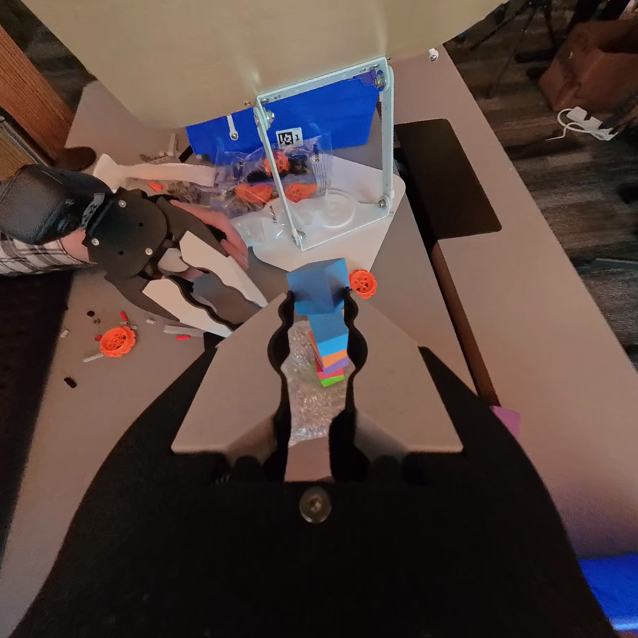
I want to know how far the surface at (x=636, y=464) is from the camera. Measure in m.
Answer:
The depth is 0.264 m.
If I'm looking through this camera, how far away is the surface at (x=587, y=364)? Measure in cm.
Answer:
30.3 cm or so.
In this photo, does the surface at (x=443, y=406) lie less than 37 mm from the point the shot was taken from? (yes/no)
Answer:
No
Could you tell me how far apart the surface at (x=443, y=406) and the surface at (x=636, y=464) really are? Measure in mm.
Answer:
Close to 359 mm.
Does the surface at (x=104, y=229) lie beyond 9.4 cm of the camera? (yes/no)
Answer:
Yes
